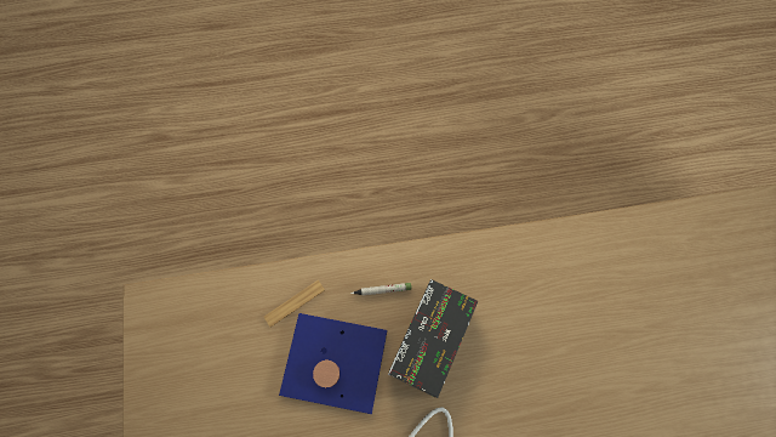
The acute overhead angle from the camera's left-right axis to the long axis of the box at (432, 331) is 65 deg.
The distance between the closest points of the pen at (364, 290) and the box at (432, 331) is 19 millimetres.
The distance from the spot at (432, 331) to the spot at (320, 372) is 160 millimetres.
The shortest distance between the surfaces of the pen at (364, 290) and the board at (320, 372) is 41 millimetres.
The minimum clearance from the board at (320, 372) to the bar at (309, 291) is 8 millimetres.
